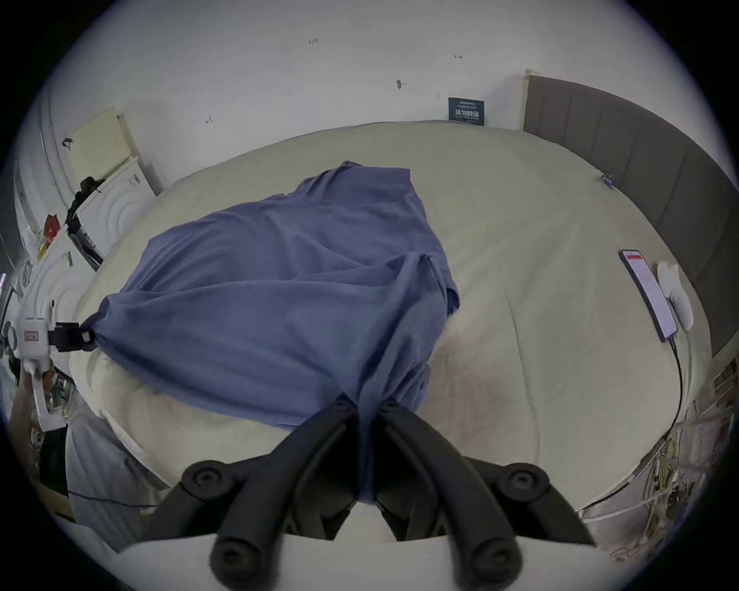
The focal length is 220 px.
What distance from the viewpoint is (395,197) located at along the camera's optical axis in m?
0.247

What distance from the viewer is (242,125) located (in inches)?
29.75

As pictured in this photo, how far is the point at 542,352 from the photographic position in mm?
144

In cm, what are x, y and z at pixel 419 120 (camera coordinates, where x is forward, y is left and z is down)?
(77.8, -23.1, -80.8)

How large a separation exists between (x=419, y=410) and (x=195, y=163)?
1.559m

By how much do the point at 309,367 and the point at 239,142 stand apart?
1.262 m

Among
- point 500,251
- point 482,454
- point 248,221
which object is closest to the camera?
point 482,454

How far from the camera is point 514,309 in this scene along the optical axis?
0.564 feet

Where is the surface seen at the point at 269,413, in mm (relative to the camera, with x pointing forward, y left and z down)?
(140, 76, 89)

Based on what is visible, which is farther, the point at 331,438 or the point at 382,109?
the point at 382,109

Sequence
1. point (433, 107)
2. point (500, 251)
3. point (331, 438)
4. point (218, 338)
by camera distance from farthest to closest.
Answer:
point (433, 107) → point (500, 251) → point (218, 338) → point (331, 438)

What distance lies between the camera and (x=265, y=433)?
13.6cm

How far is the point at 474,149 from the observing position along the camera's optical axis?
1.372 feet

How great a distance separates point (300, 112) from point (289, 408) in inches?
45.10

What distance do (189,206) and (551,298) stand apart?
32.13 inches

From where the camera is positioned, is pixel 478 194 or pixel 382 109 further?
pixel 382 109

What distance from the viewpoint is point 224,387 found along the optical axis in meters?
0.149

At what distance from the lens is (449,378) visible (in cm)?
14.9

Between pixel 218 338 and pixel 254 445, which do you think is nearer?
pixel 254 445

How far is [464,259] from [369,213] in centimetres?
11.7

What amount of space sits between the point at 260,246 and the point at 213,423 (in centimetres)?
19.7

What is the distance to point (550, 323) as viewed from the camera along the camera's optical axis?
0.515 ft

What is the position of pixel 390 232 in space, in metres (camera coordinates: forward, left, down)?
(0.217, -0.022, -0.065)
